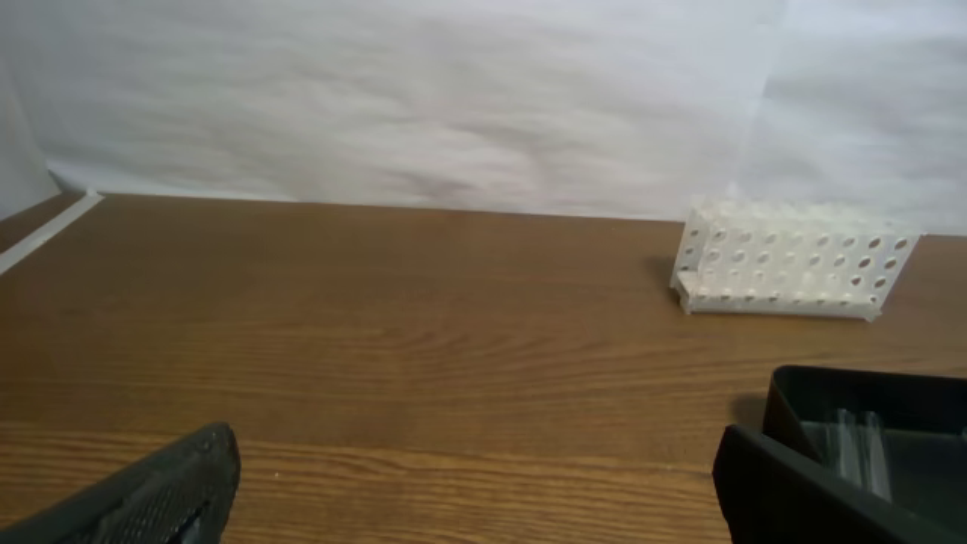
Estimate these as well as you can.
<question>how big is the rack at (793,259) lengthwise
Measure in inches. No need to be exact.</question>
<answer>8 inches</answer>
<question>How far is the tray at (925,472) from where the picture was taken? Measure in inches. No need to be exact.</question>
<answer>12 inches</answer>
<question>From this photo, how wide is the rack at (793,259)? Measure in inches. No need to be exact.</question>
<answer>4 inches</answer>
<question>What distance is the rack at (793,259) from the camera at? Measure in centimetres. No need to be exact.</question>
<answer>44 centimetres</answer>
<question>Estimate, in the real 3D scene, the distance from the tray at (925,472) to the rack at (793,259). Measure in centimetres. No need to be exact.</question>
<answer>19 centimetres</answer>
